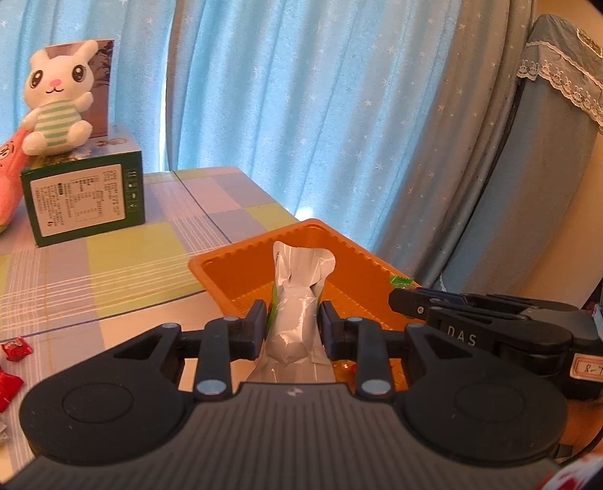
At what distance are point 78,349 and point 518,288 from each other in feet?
4.65

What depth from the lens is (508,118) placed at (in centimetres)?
81.5

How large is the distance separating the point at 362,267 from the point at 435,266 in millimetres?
1023

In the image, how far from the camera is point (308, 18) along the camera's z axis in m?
0.57

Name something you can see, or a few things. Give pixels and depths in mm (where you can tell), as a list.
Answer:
- plush rabbit [57, 102]
- green box [83, 196]: 327 mm
- orange tray [241, 260]: 330 mm
- pink plush [8, 181]
- silver snack packet [298, 302]: 144 mm

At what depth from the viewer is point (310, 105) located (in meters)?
0.71

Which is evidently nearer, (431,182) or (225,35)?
(225,35)

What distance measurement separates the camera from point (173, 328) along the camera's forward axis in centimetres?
9.0

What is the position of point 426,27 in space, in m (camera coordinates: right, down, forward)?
(0.416, -0.663, 0.629)

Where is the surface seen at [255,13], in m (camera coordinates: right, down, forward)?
(-0.095, -0.558, 0.530)

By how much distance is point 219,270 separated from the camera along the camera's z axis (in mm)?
310

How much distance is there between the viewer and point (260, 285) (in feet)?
1.20

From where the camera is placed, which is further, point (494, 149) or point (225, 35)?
point (494, 149)

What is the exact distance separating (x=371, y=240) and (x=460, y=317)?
3.237ft

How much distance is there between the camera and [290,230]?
0.38m

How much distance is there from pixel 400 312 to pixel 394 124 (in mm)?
775

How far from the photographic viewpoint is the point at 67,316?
0.24 metres

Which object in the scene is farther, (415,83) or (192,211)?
(415,83)
